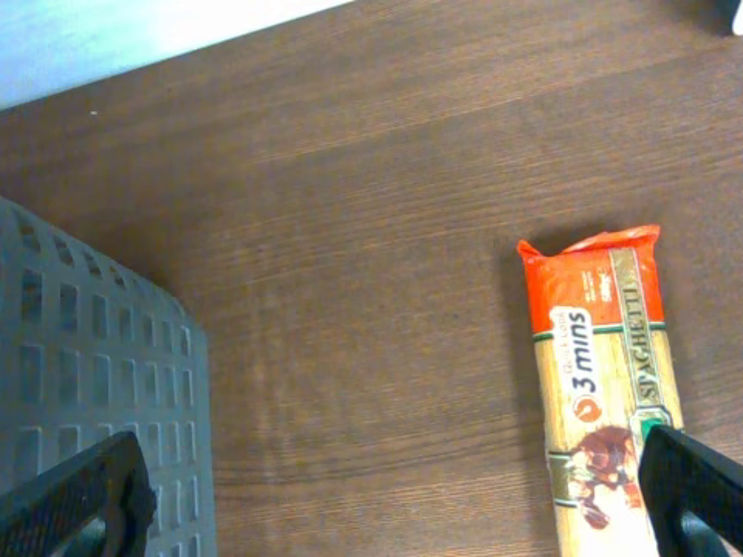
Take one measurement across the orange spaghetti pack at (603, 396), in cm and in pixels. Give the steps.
Actual size ≈ 8.1 cm
Opposite edges: (544, 404), (676, 387)
Apparent size = √((676 - 544)² + (404 - 387)²) = 133 px
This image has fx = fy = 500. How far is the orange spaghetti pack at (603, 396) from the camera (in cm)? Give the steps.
Depth = focal length · actual size / apparent size = 500 · 8.1 / 133 = 30.5 cm
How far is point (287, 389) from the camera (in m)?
0.391
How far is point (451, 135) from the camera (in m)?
0.417
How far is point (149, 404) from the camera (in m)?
0.302
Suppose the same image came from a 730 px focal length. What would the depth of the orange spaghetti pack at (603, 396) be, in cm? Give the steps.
Depth = focal length · actual size / apparent size = 730 · 8.1 / 133 = 44.5 cm
